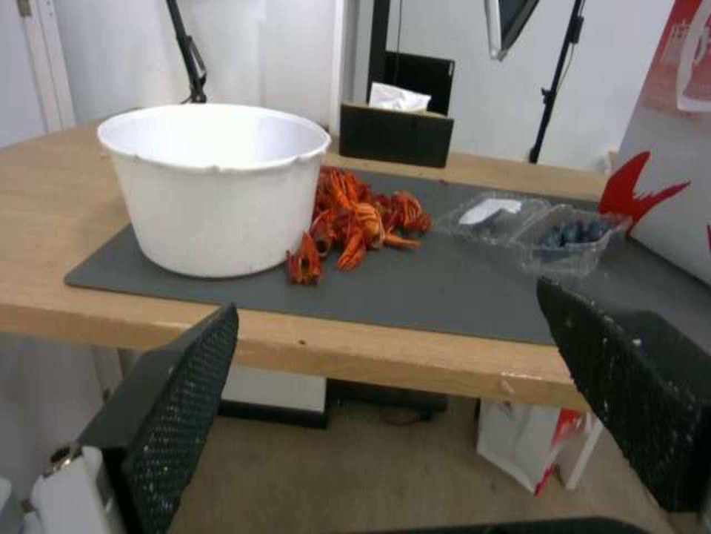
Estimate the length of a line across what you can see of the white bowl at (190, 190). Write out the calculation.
Actual size ≈ 17.6 cm
Edges: (121, 190), (314, 190)
Size in pixels = 314 - 121 = 193 px
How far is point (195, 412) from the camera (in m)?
0.090
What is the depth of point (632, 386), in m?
0.080
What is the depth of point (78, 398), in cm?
92.4
